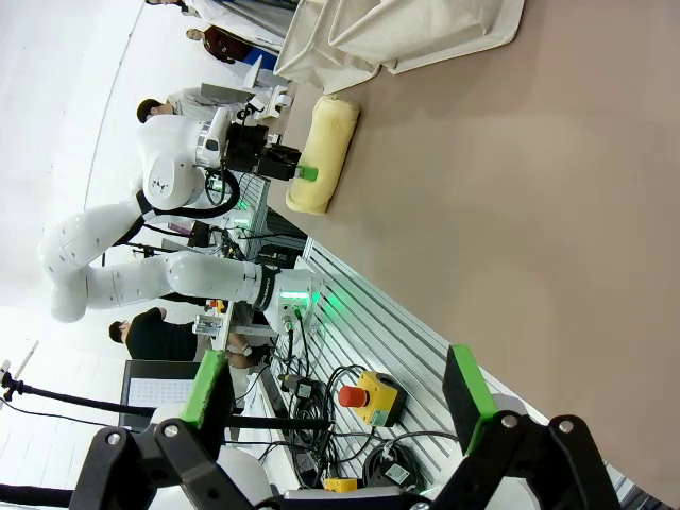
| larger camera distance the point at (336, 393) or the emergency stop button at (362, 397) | The point at (336, 393) |
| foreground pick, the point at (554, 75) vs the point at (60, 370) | The point at (554, 75) |
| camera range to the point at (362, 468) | 0.687 m |
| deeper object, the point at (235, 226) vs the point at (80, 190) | The point at (80, 190) |
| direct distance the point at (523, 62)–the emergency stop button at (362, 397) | 0.539 m |
